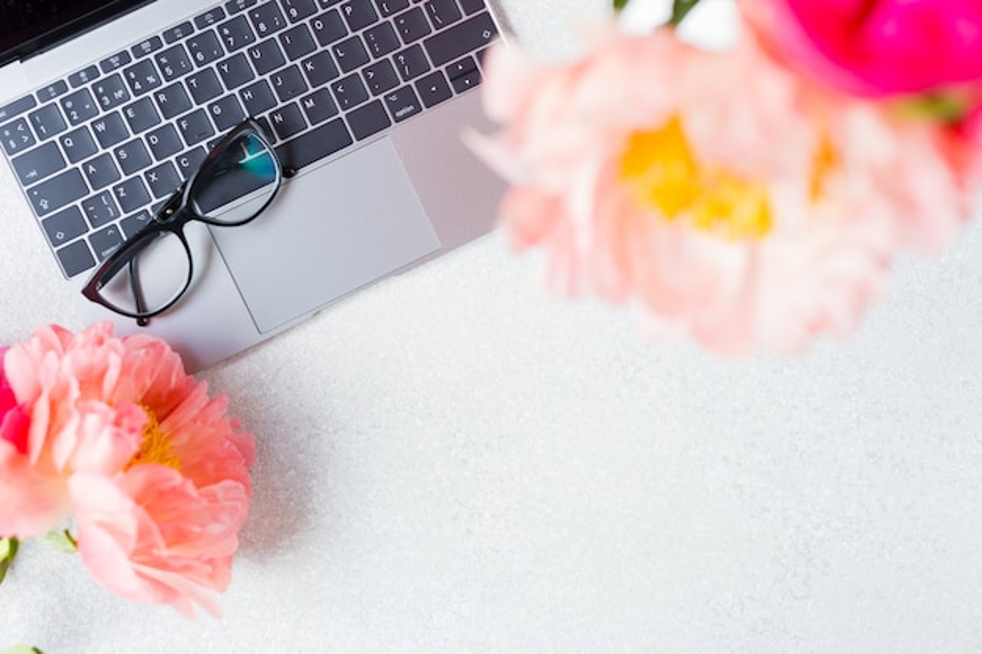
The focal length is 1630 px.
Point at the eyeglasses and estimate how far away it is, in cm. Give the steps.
Pixel: (165, 239)
Endpoints: (109, 308), (269, 143)
Span in the image = √((269 − 109)² + (308 − 143)²) = 230 px
Physical span ≈ 12.3 cm
Depth = focal length × physical span / span in the image = 1630 × 12.3 / 230 = 87.2 cm
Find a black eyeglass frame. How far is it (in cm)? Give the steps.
Pixel: (174, 226)
Endpoints: (102, 305), (264, 132)
Span in the image = √((264 − 102)² + (305 − 132)²) = 237 px
Physical span ≈ 12.5 cm
Depth = focal length × physical span / span in the image = 1630 × 12.5 / 237 = 86.0 cm
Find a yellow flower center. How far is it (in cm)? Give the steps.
Pixel: (694, 185)
Endpoints: (626, 148), (769, 231)
Span in the image = √((769 − 626)² + (231 − 148)²) = 165 px
Physical span ≈ 5.7 cm
Depth = focal length × physical span / span in the image = 1630 × 5.7 / 165 = 56.3 cm
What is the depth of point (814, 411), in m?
0.894
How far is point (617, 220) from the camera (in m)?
0.558
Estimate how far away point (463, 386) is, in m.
0.891
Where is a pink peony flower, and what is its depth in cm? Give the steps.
Pixel: (709, 185)
Endpoints: (469, 138), (945, 237)
Span in the image = √((945 − 469)² + (237 − 138)²) = 486 px
Physical span ≈ 16.2 cm
Depth = focal length × physical span / span in the image = 1630 × 16.2 / 486 = 54.3 cm
